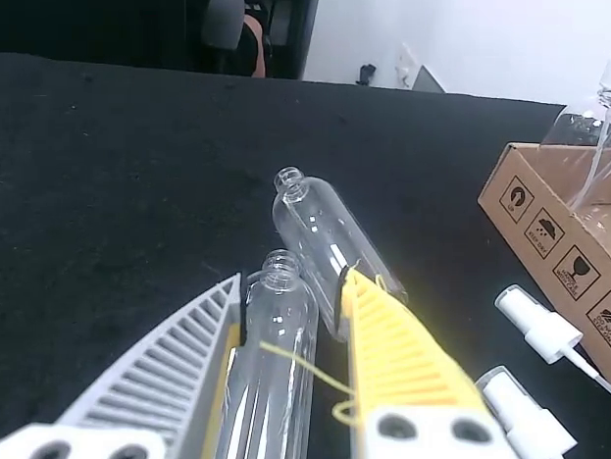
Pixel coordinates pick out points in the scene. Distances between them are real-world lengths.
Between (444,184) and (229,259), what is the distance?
18.5 cm

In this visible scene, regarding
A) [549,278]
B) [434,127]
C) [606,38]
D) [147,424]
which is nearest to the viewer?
[147,424]

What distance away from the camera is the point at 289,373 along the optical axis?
0.676ft

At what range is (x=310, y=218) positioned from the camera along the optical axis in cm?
24.2

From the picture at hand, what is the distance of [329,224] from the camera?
0.237 metres

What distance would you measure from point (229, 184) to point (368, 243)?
0.118m

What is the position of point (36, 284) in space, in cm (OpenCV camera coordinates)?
(-13.4, 2.8, 22.1)

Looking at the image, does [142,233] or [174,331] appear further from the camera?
[142,233]

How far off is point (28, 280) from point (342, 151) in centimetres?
23.2

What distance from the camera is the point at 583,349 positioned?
0.254 meters

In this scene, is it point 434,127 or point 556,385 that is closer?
point 556,385

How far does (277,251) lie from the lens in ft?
0.865

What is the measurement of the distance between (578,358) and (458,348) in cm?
5.8

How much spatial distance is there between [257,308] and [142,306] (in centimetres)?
5.8

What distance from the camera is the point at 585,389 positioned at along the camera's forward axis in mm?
238

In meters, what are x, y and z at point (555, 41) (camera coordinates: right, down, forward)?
(0.536, -0.403, 0.967)

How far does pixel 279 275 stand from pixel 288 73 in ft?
5.386

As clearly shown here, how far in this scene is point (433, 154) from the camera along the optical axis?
377mm

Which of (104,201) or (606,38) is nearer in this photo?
(104,201)

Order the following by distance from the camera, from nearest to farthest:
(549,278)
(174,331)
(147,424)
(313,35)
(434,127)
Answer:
(147,424) < (174,331) < (549,278) < (434,127) < (313,35)

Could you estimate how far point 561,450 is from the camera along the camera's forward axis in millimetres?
184

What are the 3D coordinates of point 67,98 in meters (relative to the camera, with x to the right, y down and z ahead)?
(-0.182, -0.100, 0.336)

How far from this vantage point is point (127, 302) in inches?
8.82
